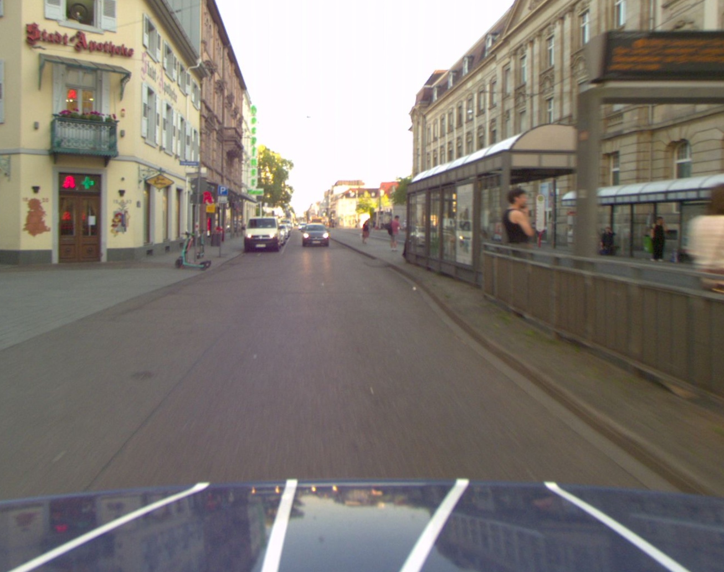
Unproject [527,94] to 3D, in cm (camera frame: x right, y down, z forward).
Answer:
(1240, -1481, 3953)

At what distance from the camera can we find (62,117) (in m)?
14.0

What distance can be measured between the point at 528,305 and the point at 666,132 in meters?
24.8

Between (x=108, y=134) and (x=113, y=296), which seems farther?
(x=108, y=134)

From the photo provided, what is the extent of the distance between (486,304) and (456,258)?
3076 millimetres

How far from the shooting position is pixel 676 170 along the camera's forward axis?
1055 inches

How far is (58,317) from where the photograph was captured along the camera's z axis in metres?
8.32

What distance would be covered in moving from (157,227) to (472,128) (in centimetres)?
4214

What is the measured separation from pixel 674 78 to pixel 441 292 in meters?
6.31

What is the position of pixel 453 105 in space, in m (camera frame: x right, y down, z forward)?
(10.50, -21.46, 59.79)

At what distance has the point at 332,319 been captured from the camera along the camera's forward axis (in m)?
8.70

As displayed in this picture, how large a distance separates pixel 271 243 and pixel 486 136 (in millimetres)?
31760

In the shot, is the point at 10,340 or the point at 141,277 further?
the point at 141,277

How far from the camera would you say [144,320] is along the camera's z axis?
8.30m

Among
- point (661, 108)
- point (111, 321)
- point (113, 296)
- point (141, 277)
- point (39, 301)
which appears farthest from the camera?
point (141, 277)

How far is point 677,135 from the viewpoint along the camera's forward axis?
85.1 feet

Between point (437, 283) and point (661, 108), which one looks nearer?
point (661, 108)

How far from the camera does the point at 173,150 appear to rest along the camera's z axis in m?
21.8

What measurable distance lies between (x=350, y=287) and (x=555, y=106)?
30185mm

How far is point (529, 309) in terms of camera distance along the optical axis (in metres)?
6.78

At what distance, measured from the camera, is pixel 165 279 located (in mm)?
13939

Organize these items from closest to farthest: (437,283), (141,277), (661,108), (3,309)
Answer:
(661,108) → (3,309) → (437,283) → (141,277)

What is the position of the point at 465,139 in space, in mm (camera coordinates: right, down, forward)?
(11044, -16345, 56335)
